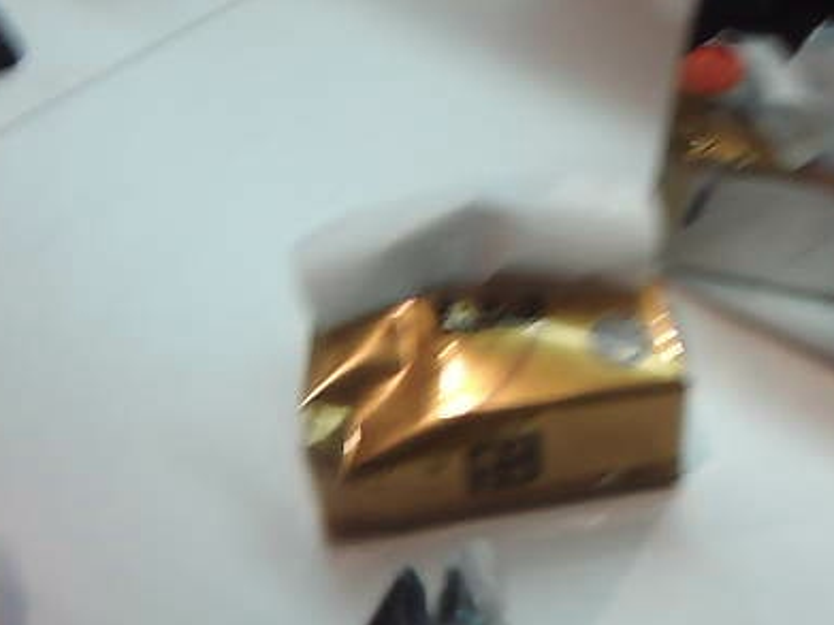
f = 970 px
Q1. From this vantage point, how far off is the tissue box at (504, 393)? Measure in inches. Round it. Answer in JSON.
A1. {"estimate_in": 13}

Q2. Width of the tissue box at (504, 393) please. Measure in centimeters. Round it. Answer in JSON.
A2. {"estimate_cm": 8}

